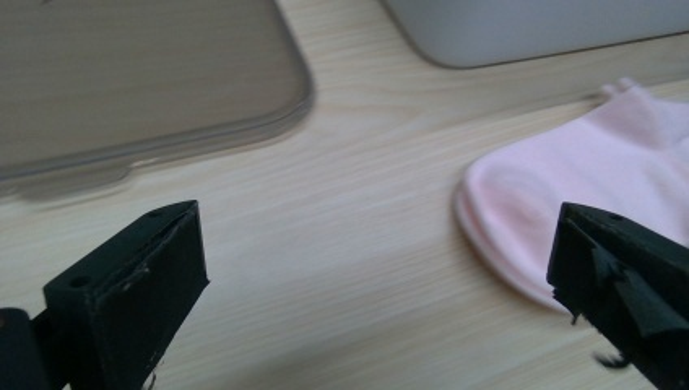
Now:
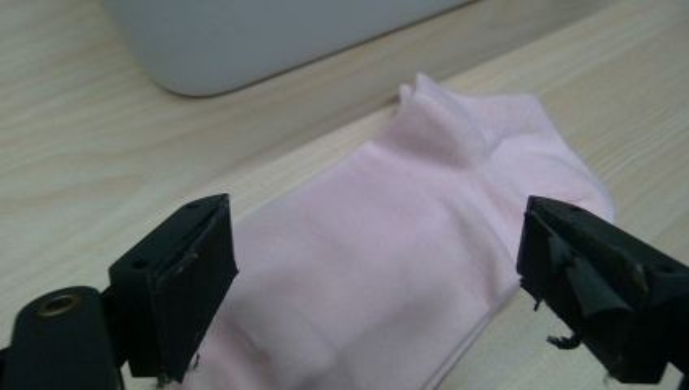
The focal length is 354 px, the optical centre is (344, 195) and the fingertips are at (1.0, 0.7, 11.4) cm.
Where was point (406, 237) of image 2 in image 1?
[615, 185]
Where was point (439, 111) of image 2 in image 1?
[647, 103]
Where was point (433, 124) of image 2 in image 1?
[641, 111]
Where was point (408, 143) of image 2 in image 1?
[613, 124]
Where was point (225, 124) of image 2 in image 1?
[468, 88]
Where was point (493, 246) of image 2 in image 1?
[685, 205]
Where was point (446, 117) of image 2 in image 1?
[650, 109]
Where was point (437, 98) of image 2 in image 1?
[644, 94]
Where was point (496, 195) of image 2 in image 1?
[685, 172]
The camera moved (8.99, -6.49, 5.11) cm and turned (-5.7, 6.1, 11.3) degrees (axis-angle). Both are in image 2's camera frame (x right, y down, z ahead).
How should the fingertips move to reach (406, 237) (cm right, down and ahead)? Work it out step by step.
Same point in image 1: (615, 185)
Lens distortion: small
Without the rotation = (615, 185) rotated by (5.7, -6.1, -11.3) degrees = (553, 105)
Disparity in x = 553 − 406 = 147 px
Pixels from centre = 553 − 344 = 209 px
Depth = (focal length × move right − pixels from centre × move ahead) ÷ disparity = (354 × 8.99 − 209 × 5.11) ÷ 147 = (3182.46 − 1067.99) ÷ 147 = 2114.47 ÷ 147 = 14.4 cm
Right of the camera = (x − centre x) × depth ÷ focal length = (406 − 344) × 14.4 ÷ 354 = 2.5 cm
Down from the camera = (y − centre y) × depth ÷ focal length = (237 − 195) × 14.4 ÷ 354 = 1.7 cm
From the fingertips = (right, down, depth) − fingertips = (2.5, 1.7, 14.4) − (1.0, 0.7, 11.4) = (1.5, 1.0, 3.0) cm
Between the fingers? no
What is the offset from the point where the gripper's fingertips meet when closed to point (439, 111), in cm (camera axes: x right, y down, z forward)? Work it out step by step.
Same point in image 1: (647, 103)
Lens distortion: small
Without the rotation = (647, 103) rotated by (5.7, -6.1, -11.3) degrees = (571, 21)
Disparity in x = 571 − 439 = 132 px
Pixels from centre = 571 − 344 = 227 px
Depth = (focal length × move right − pixels from centre × move ahead) ÷ disparity = (354 × 8.99 − 227 × 5.11) ÷ 132 = (3182.46 − 1159.97) ÷ 132 = 2022.49 ÷ 132 = 15.3 cm
Right of the camera = (x − centre x) × depth ÷ focal length = (439 − 344) × 15.3 ÷ 354 = 4.1 cm
Down from the camera = (y − centre y) × depth ÷ focal length = (111 − 195) × 15.3 ÷ 354 = -3.6 cm
From the fingertips = (right, down, depth) − fingertips = (4.1, -3.6, 15.3) − (1.0, 0.7, 11.4) = (3.1, -4.3, 3.9) cm
Between the fingers? no
